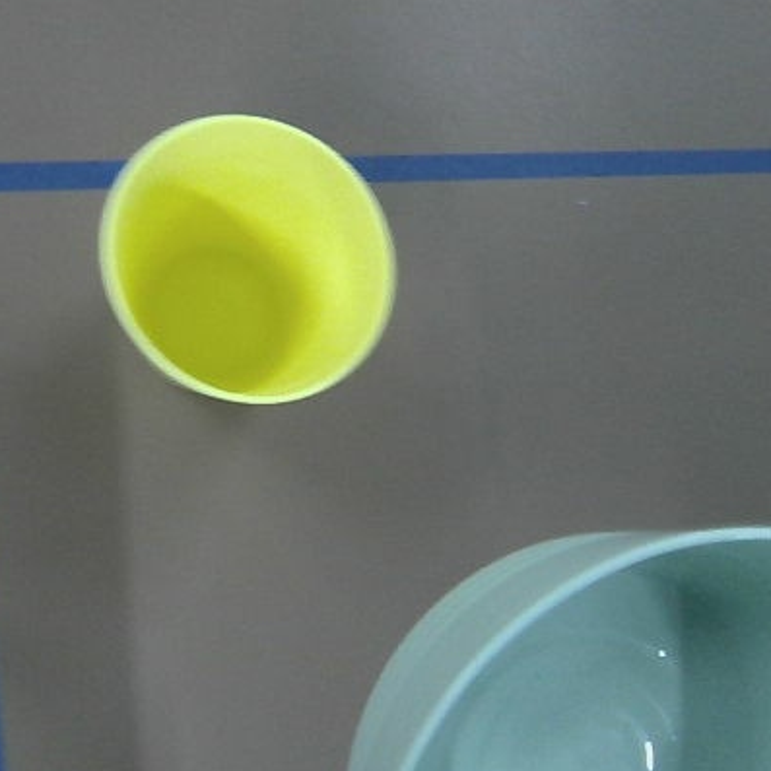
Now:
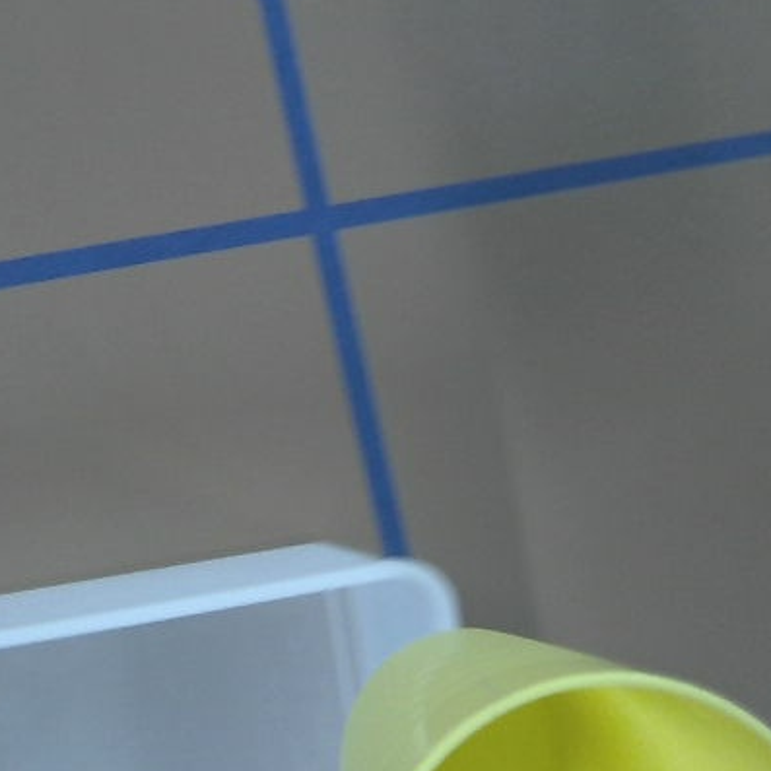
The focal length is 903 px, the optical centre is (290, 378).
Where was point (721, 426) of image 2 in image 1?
[293, 512]
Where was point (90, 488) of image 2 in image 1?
out of view
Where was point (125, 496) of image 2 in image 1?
out of view
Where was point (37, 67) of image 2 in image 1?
out of view
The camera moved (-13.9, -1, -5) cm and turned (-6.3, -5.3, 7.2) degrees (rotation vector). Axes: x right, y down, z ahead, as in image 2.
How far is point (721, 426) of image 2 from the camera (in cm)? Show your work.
Same point in image 1: (293, 512)
Lens distortion: small
Corrected for the turn = (293, 512) rotated by (6.3, 5.3, -7.2) degrees = (387, 406)
Shift in x = 387 - 721 = -334 px
Pixels from centre = 387 - 290 = 97 px
Depth = (focal length * move right - pixels from centre * move ahead) / shift = (903 * (-13.9) - 97 * (-5)) / (-334) = (-12551.7 - (-485)) / (-334) = -12066.7 / (-334) = 36.1 cm
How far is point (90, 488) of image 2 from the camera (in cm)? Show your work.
Same point in image 1: out of view, so can't triangulate
Depth ≈ 33.6 cm
